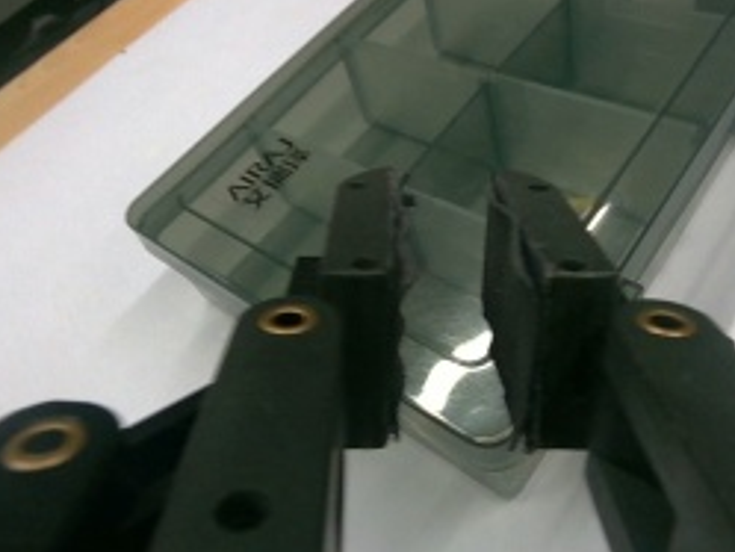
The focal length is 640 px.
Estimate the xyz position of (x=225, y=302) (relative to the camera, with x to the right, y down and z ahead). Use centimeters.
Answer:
(-4.0, 0.7, 18.7)

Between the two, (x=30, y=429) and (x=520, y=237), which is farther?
(x=520, y=237)

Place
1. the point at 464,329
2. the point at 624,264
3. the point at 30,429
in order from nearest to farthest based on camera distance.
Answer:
the point at 30,429
the point at 624,264
the point at 464,329

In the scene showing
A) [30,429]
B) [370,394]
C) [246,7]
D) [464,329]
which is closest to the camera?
[30,429]

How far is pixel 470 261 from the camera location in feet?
0.584

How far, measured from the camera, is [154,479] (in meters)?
0.072

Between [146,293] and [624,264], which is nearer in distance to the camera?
[624,264]

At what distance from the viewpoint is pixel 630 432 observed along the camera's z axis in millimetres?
75

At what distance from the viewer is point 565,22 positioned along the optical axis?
8.27 inches

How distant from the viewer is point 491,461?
0.129 metres

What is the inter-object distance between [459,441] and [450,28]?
0.182m

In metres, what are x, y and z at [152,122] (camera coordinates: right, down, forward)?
(-0.100, -0.072, 0.301)

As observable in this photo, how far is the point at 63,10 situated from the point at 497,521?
216.5 cm

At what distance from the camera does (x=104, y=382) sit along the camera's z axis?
0.219 metres

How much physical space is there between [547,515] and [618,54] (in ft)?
0.483

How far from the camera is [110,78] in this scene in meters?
0.334

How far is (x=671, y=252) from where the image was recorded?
0.188 meters

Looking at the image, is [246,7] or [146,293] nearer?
[146,293]

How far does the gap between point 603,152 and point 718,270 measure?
0.157 feet

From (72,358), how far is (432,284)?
0.425 ft

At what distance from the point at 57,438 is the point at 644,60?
0.202 metres

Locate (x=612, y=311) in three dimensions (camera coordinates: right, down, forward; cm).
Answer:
(3.2, 0.5, 8.2)

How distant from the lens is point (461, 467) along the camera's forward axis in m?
0.167
